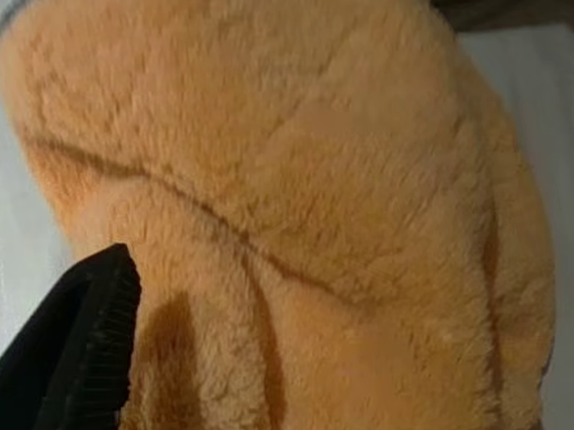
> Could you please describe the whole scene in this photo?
A fluffy orange fabric item with creases and folds fills most of the view, resting on a pale surface. A black ridged gripper finger reaches in from the lower left, and a dark brownish area shows at the top right.
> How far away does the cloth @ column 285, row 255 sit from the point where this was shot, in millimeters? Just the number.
143
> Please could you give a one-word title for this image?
Softness
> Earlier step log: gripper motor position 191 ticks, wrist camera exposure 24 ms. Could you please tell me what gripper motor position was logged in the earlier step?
The logged gripper motor position was 191 ticks.
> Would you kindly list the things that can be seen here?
Fluffy orange fabric, black gripper finger, pale surface
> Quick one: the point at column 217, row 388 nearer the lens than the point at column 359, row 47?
yes
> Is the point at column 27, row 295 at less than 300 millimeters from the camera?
yes
